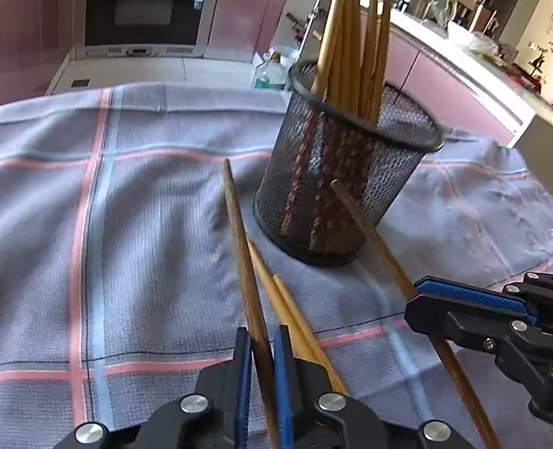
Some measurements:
- depth of the built-in oven
Don't guess: give "unknown" if it isn't shown.
- Around 1.719 metres.
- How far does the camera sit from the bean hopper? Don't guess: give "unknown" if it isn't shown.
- unknown
